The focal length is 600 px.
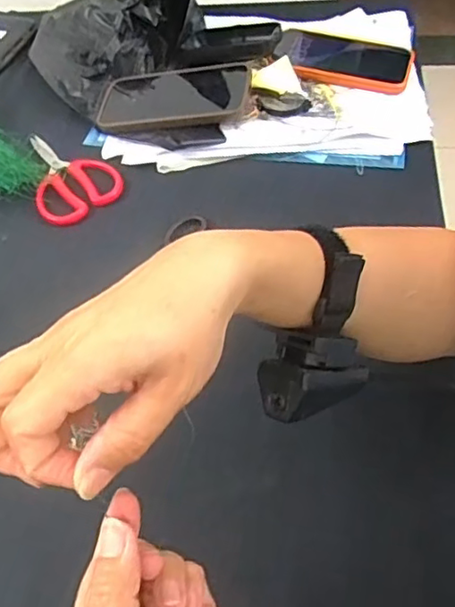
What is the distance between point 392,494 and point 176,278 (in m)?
0.256

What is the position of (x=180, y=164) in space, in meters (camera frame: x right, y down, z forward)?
(-0.047, -0.139, 0.592)

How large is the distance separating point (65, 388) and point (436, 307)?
0.233 m

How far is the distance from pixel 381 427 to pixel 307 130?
1.002ft

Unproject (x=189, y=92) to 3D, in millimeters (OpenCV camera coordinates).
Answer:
(-47, -258, 717)

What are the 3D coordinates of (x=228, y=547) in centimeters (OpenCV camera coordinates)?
(0.1, 15.4, 39.7)

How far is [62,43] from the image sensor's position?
70.9 cm

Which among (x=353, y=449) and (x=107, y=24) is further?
(x=107, y=24)

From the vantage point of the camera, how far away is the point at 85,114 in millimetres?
661

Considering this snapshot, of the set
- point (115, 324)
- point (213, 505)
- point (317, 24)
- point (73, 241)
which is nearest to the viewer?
point (115, 324)

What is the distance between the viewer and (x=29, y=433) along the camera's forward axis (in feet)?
0.843

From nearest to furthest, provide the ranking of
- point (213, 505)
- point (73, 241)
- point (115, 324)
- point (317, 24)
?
point (115, 324) → point (213, 505) → point (73, 241) → point (317, 24)

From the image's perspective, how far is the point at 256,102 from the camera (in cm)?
61.7

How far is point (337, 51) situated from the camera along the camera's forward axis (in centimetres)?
65.3

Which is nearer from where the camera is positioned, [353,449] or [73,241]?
[353,449]

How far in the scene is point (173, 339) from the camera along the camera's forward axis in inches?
10.24

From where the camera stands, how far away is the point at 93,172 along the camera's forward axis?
60.6cm

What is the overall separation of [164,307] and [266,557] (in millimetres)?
220

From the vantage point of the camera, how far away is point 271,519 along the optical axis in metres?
0.417

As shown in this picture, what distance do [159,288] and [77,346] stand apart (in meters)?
0.042

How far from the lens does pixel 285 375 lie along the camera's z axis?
0.323m

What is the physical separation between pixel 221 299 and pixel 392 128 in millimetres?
394
